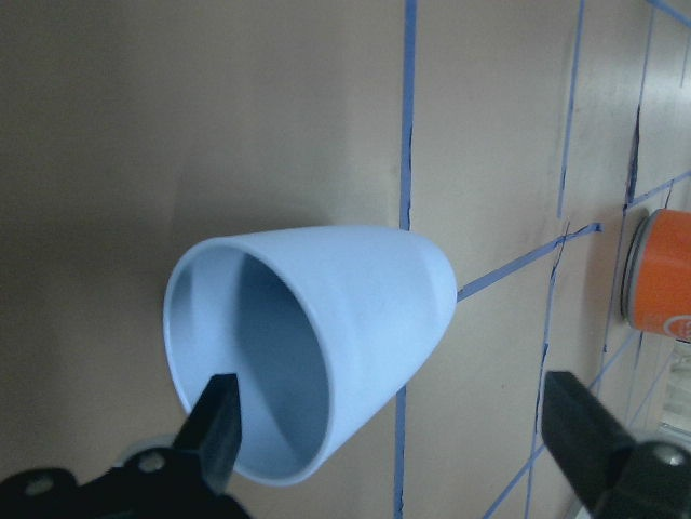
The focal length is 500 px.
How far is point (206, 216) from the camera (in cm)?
17.5
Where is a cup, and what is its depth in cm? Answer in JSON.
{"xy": [325, 318], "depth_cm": 14.7}
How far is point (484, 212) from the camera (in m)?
0.343
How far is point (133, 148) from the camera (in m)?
0.152
